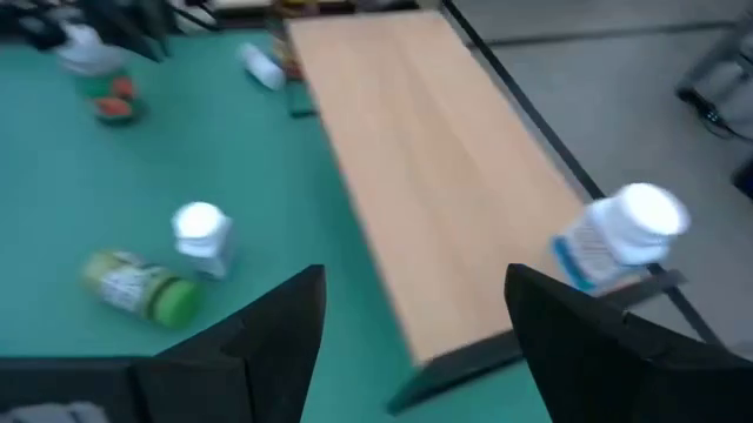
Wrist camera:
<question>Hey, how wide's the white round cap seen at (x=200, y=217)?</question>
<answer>about 4.4 cm</answer>
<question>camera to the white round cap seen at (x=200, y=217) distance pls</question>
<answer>about 34.7 cm</answer>
